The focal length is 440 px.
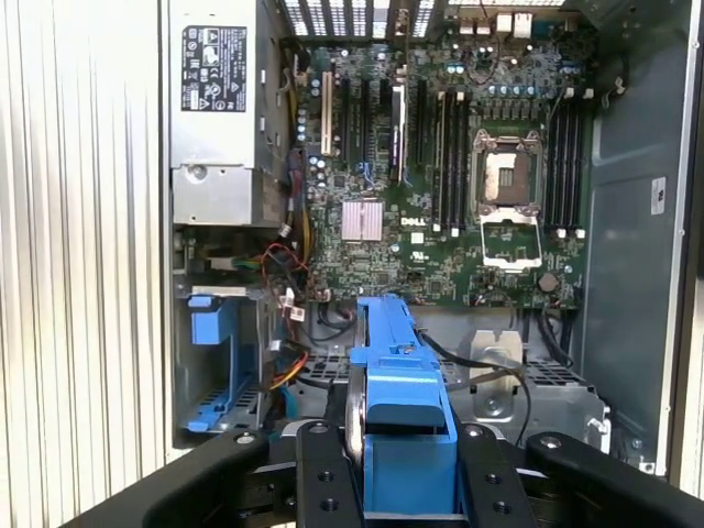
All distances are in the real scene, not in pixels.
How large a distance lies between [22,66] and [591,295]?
695 mm

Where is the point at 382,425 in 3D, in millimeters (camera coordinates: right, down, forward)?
(7, 37, 103)

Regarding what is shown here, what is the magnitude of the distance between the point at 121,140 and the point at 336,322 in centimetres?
32.8

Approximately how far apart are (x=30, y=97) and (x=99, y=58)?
0.095 metres

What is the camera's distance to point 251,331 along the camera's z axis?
0.418m

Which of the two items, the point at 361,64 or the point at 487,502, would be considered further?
the point at 361,64

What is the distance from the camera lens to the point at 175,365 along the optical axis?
0.361 m

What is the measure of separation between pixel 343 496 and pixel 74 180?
1.829 ft

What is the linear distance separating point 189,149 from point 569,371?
0.436 meters

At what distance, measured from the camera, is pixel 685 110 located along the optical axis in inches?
13.13

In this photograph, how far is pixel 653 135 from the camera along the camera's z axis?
374 millimetres

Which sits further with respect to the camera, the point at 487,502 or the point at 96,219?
the point at 96,219

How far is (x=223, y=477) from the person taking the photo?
0.313ft

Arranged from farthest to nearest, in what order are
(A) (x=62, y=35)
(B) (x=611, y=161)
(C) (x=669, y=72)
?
1. (A) (x=62, y=35)
2. (B) (x=611, y=161)
3. (C) (x=669, y=72)

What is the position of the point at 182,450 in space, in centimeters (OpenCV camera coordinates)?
(-13.6, 14.5, 34.7)

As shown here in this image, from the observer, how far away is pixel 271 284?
0.413m

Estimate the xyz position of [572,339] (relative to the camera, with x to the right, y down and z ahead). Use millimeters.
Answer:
(260, 81, 508)

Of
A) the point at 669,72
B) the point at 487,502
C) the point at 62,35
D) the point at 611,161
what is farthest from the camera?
the point at 62,35

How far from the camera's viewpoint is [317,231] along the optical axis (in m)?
0.486

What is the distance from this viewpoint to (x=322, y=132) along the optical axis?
0.464 meters

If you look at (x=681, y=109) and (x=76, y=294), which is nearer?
(x=681, y=109)

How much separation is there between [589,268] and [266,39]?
0.405 meters

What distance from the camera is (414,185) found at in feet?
1.571
